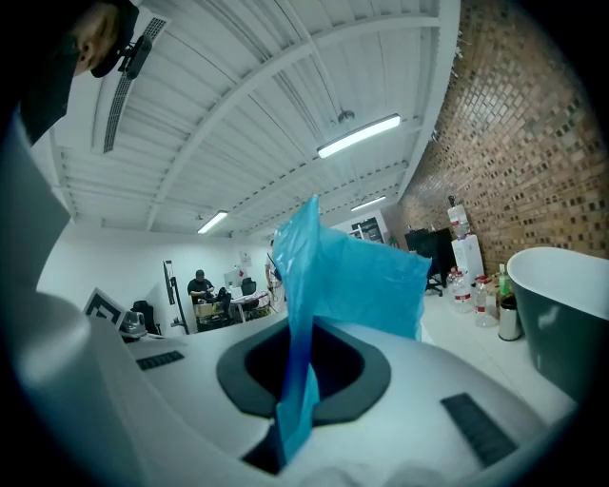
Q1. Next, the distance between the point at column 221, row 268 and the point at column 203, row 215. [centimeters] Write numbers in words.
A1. One hundred sixty-three centimetres

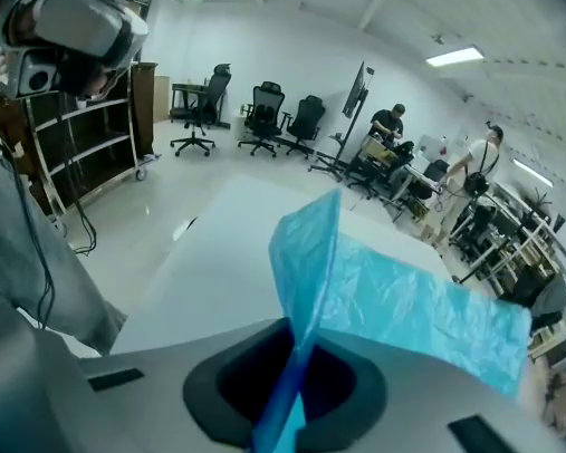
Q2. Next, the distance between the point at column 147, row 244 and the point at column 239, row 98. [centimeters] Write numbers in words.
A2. Three hundred twenty centimetres

